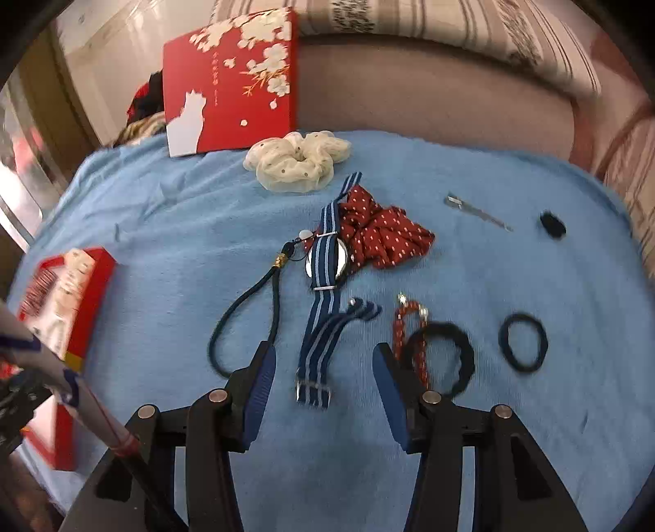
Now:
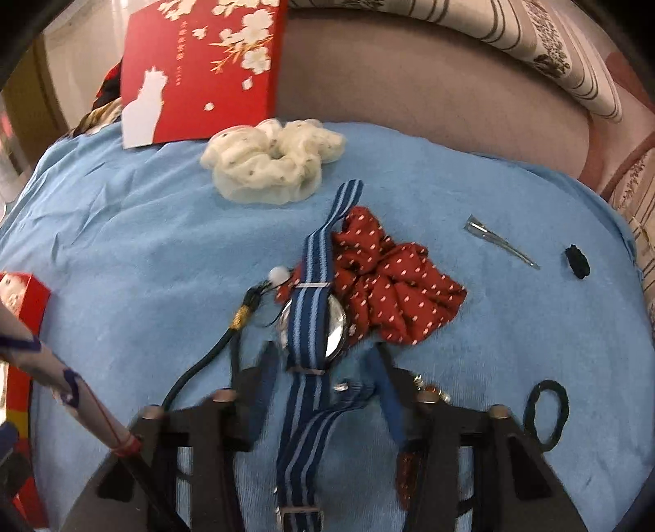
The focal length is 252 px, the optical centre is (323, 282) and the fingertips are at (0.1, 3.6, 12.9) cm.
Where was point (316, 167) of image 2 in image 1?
[330, 165]
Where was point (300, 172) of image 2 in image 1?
[318, 169]
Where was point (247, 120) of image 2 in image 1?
[275, 133]
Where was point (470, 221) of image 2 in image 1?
[449, 196]
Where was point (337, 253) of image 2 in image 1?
[343, 216]
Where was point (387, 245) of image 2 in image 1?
[376, 209]
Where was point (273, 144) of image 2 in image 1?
[297, 150]
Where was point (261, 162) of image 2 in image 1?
[290, 163]
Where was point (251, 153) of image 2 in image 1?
[282, 157]
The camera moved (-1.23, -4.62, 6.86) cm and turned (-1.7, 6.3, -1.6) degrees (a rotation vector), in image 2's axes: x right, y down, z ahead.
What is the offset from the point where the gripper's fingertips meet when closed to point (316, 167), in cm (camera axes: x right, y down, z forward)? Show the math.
Match in image 1: (330, 165)
Lens distortion: too large to triangulate
Estimated depth ≈ 18.5 cm
Right of the camera ≈ -0.5 cm
Down from the camera ≈ -9.1 cm
Offset = (right, down, depth) - fingertips = (-0.5, -9.1, 18.5) - (0.1, 3.6, 12.9) = (-0.6, -12.7, 5.6) cm
Is that point where the fingertips would close? no
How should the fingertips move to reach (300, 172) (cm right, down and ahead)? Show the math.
Match in image 1: (318, 169)
Lens distortion: too large to triangulate
Estimated depth ≈ 18.4 cm
Right of the camera ≈ -1.8 cm
Down from the camera ≈ -8.7 cm
Offset = (right, down, depth) - fingertips = (-1.8, -8.7, 18.4) - (0.1, 3.6, 12.9) = (-1.9, -12.3, 5.5) cm
Is that point where the fingertips would close? no
